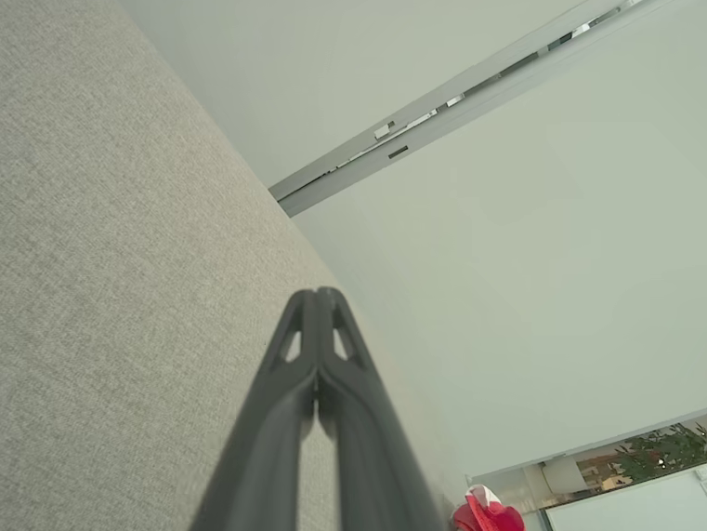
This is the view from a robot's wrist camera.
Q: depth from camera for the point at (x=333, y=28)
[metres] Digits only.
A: 0.669
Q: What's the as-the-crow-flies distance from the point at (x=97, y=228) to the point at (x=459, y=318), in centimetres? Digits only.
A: 87.8
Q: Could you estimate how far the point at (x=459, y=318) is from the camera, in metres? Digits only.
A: 1.009
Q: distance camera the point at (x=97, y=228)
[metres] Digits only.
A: 0.218
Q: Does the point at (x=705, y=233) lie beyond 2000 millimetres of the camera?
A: no
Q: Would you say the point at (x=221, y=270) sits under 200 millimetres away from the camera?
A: no
